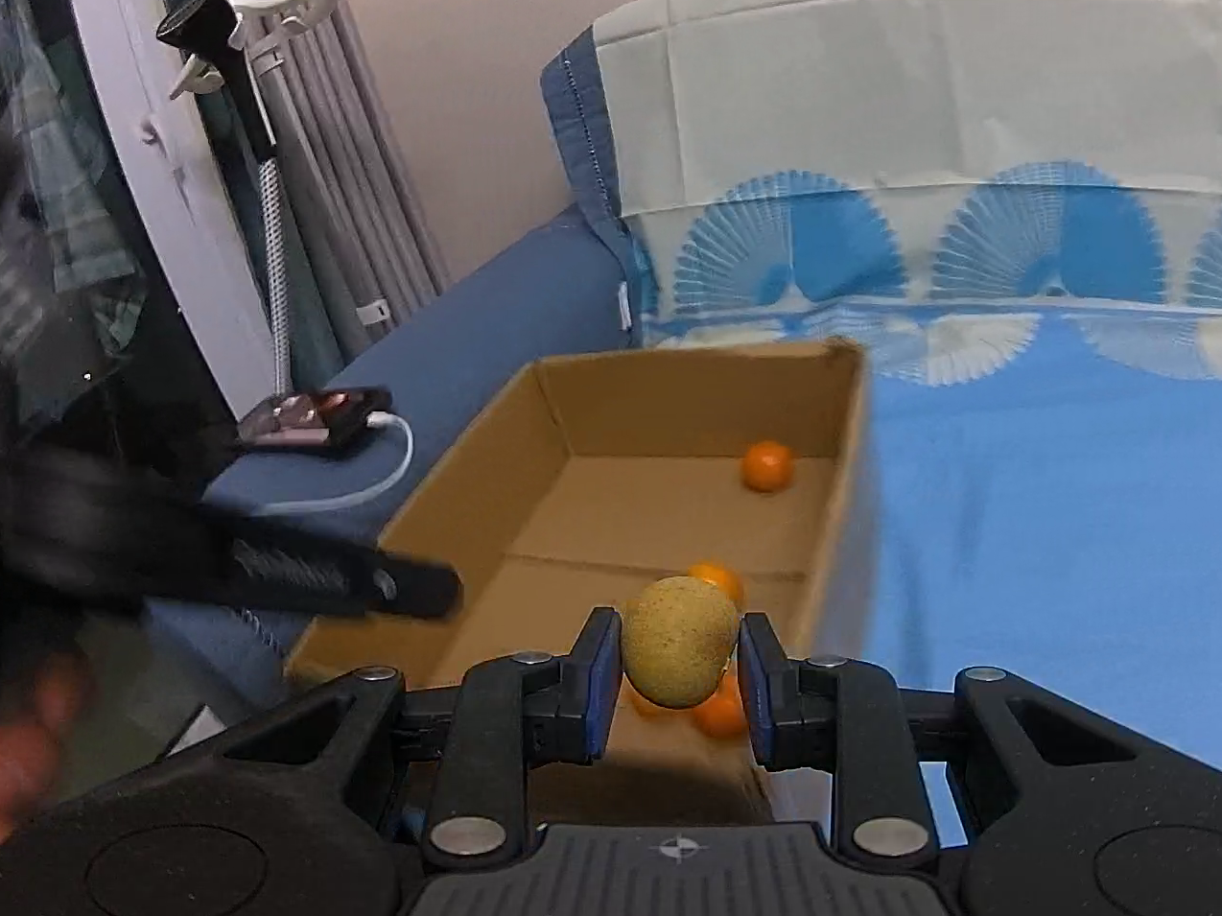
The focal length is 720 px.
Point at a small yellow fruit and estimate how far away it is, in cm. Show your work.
Position in the image: (679, 623)
Edge pixels: (649, 700), (699, 578)
Apparent span = √((699 - 649)² + (700 - 578)²) = 132 px
Actual span ≈ 2.5 cm
Distance from the camera = focal length · actual span / apparent span = 720 · 2.5 / 132 = 13.6 cm
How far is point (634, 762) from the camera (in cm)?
26.6
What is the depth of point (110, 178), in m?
1.017
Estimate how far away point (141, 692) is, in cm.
104.8
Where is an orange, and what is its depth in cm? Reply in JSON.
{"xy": [764, 463], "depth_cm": 52.8}
